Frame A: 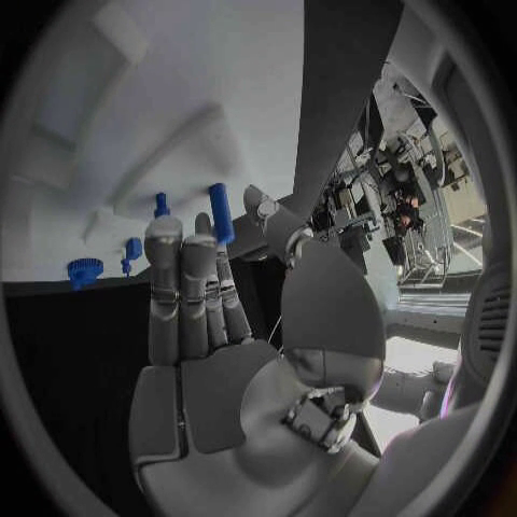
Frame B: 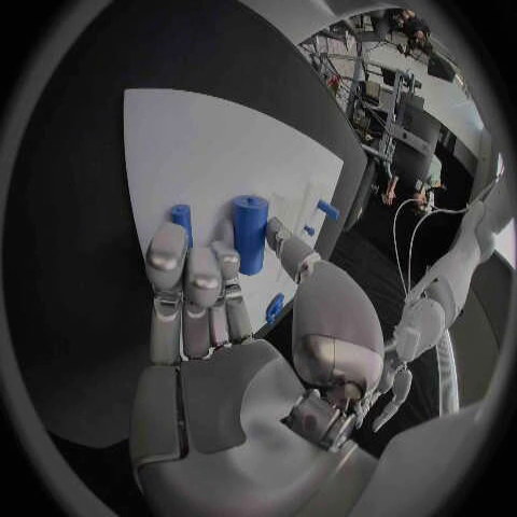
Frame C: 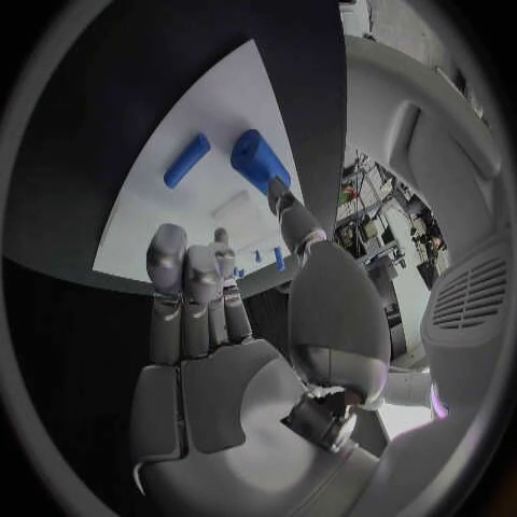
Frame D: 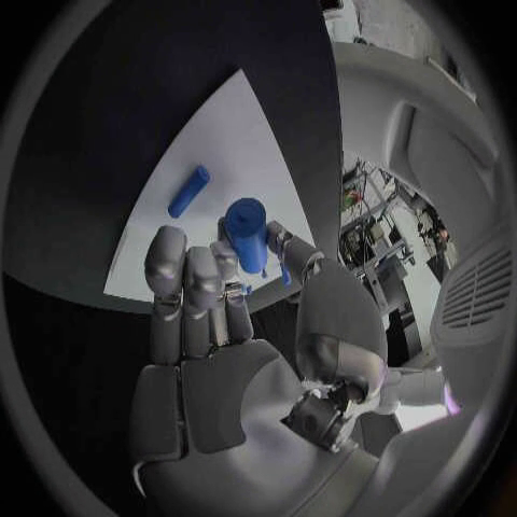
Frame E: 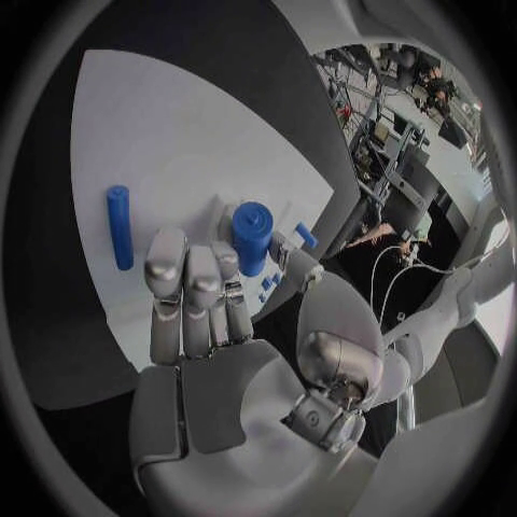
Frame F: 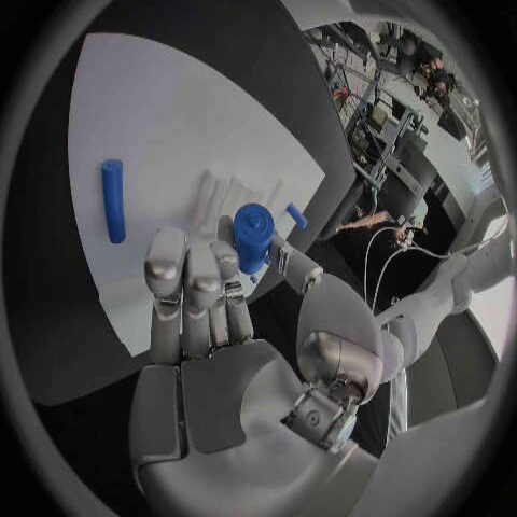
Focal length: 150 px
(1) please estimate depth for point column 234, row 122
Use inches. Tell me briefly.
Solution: 4.0 inches from the camera.
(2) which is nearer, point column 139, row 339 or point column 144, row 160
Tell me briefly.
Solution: Point column 144, row 160 is the nearer one.
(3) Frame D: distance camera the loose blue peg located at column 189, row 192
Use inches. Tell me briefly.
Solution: It's 4.6 inches away.
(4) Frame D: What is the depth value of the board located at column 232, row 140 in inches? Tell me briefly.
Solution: Roughly 4.2 inches.
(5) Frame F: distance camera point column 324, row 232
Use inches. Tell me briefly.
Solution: I'd say 55.4 inches.
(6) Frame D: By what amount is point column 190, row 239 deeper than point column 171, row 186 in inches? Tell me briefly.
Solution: It's 2.6 inches farther away.
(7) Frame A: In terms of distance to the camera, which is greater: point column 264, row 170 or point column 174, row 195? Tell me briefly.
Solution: That's point column 264, row 170.
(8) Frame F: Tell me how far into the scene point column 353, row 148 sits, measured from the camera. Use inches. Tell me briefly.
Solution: Looks like 35.8 inches.
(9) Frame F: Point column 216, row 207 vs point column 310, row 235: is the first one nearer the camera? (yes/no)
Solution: Yes.
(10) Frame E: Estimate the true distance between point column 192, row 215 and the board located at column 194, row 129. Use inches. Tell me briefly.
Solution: Somewhere around 2.3 inches.
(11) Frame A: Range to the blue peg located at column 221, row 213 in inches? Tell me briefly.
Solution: Roughly 4.8 inches from the viewpoint.
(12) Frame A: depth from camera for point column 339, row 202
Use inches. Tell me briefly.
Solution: Estimated at 42.5 inches.
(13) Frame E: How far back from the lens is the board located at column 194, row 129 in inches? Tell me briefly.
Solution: I'd say 3.1 inches.
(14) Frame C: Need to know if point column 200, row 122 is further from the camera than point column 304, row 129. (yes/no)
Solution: No.
